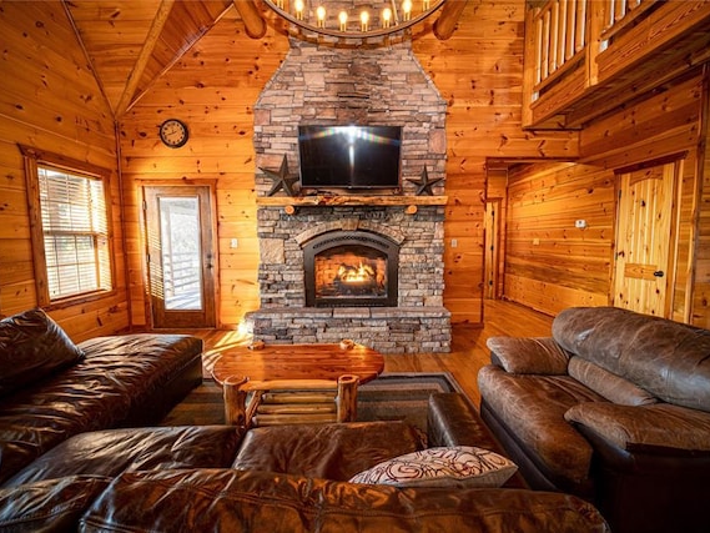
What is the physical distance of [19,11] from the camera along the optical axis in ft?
9.60

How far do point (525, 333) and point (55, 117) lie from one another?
605 centimetres

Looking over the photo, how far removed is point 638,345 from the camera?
168 centimetres

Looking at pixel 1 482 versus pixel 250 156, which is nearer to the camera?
pixel 1 482

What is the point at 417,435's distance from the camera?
145 centimetres

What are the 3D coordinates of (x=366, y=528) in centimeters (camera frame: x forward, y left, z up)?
(57, -2, -46)

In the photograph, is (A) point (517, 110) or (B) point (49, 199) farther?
(A) point (517, 110)

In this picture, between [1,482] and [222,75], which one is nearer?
[1,482]

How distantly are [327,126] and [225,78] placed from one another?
155 cm

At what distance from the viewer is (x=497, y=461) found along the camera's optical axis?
2.73ft

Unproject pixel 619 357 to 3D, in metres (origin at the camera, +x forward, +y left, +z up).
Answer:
(1.75, -1.42, -0.49)

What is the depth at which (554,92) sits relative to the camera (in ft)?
11.9

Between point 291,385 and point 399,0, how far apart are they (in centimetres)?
439

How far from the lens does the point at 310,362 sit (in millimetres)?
2331

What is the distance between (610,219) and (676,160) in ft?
3.51

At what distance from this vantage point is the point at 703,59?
2768mm

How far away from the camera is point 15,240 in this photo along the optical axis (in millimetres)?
2970

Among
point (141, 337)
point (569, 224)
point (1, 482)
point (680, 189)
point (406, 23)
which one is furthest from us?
point (569, 224)

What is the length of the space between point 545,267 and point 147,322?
20.3ft

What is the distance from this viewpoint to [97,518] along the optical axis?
0.57m

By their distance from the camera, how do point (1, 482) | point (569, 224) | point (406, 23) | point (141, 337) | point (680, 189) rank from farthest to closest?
point (569, 224) → point (680, 189) → point (141, 337) → point (406, 23) → point (1, 482)

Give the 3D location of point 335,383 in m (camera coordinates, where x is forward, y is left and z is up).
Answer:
(2.04, 0.13, -0.74)

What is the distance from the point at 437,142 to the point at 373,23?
156 centimetres
